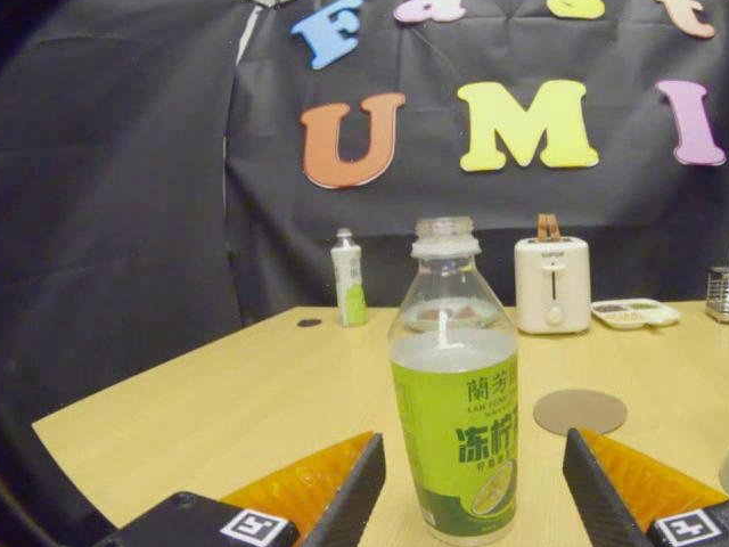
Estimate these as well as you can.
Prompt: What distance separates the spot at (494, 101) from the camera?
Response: Its depth is about 0.809 m.

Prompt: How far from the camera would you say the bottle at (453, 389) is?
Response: 0.138 m or so.

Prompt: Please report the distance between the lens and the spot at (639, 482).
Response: Roughly 0.071 m.

